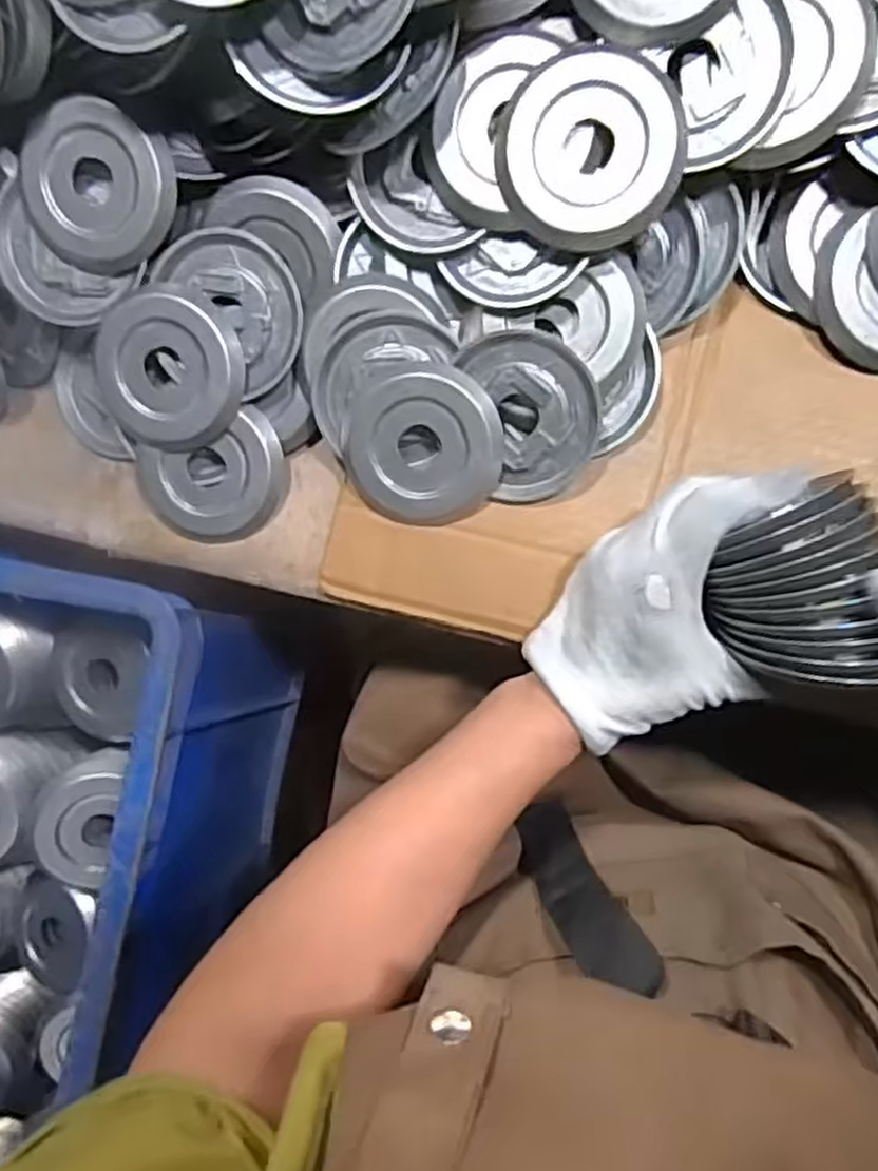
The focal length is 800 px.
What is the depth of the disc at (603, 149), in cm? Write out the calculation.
Endpoints: (595, 44), (595, 254)
Real span ≈ 9.6 cm
Span in the image = 254 - 44 = 210 px
Depth = focal length × real span / span in the image = 800 × 9.6 / 210 = 36.6 cm
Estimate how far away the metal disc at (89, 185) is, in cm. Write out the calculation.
Endpoints: (99, 98), (99, 275)
Real span ≈ 9.2 cm
Span in the image = 275 - 98 = 177 px
Depth = focal length × real span / span in the image = 800 × 9.2 / 177 = 41.6 cm
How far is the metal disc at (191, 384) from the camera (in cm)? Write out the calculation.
Endpoints: (169, 285), (169, 451)
Real span ≈ 9.0 cm
Span in the image = 451 - 285 = 166 px
Depth = focal length × real span / span in the image = 800 × 9.0 / 166 = 43.4 cm
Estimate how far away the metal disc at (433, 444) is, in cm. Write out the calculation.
Endpoints: (423, 363), (423, 525)
Real span ≈ 8.5 cm
Span in the image = 525 - 363 = 162 px
Depth = focal length × real span / span in the image = 800 × 8.5 / 162 = 42.0 cm
